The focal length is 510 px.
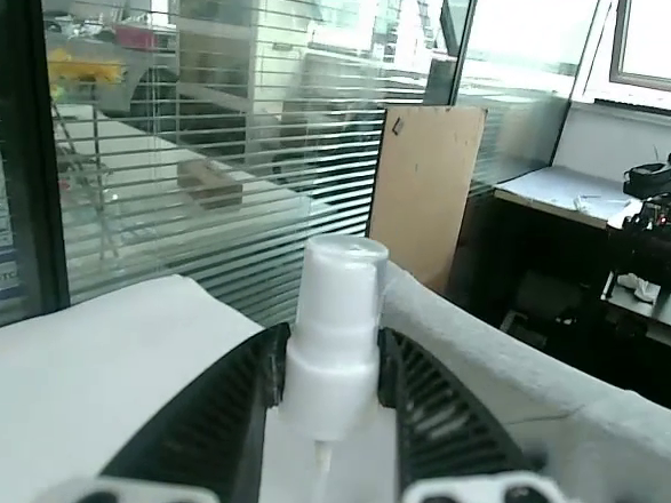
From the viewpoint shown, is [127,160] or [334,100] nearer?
[127,160]

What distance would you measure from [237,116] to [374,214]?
0.41m

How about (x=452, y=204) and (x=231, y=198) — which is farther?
(x=452, y=204)

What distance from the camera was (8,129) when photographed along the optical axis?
561 millimetres

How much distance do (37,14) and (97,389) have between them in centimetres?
38.9

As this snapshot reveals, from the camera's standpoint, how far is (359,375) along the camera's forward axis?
0.13 m

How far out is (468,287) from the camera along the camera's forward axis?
66.26 inches

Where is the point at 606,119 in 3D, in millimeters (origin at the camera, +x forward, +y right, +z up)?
(1766, 936, 456)

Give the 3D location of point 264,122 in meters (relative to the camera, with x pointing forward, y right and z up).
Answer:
(0.844, -0.115, 0.209)

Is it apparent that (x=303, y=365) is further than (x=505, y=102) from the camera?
No

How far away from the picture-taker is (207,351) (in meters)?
0.63

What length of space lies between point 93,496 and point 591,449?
0.38 metres

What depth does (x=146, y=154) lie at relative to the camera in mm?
712

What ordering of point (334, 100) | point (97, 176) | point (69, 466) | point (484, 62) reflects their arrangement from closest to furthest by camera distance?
1. point (69, 466)
2. point (97, 176)
3. point (334, 100)
4. point (484, 62)

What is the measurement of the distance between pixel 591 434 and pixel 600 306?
831mm

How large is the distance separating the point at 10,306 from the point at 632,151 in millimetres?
1830

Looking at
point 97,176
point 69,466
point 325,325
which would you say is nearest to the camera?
point 325,325

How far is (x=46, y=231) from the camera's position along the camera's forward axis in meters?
0.63

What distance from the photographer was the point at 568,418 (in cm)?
34.8

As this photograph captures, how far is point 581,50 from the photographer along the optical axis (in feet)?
5.67

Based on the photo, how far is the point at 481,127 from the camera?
135.3 centimetres

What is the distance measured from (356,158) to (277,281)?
11.68 inches

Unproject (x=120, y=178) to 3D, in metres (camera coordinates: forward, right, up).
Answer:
(0.697, -0.285, 0.096)
